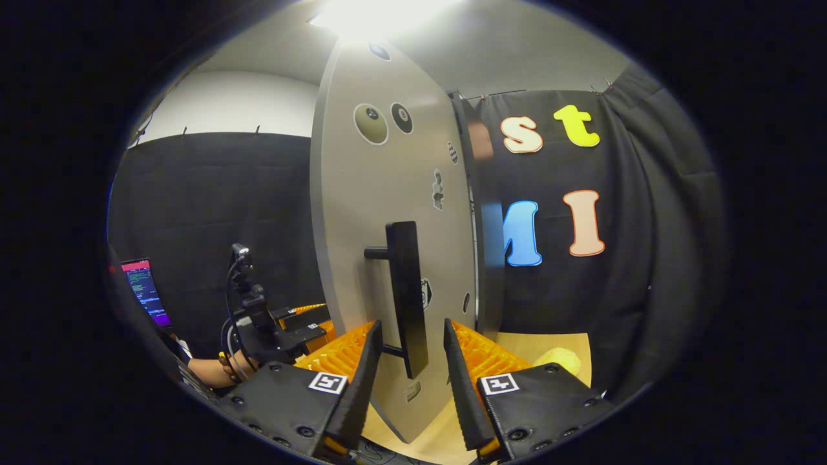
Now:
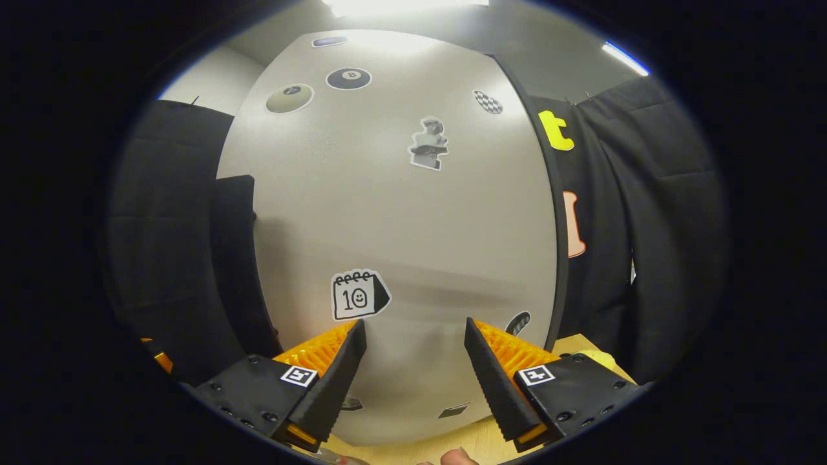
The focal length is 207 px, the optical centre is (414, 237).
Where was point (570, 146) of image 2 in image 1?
[595, 141]
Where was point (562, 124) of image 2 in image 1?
[586, 118]
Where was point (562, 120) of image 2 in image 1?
[586, 113]
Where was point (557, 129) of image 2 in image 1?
[581, 124]
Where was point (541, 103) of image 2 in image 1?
[562, 98]
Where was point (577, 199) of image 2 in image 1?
[599, 197]
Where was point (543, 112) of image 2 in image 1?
[564, 108]
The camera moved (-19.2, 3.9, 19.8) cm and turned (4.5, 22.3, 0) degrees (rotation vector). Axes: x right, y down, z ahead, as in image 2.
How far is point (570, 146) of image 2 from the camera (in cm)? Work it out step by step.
In image 1: (595, 141)
Lens distortion: too large to triangulate
Depth: about 64.9 cm
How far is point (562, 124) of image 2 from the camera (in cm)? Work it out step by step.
In image 1: (586, 118)
Lens distortion: too large to triangulate
Depth: about 66.2 cm
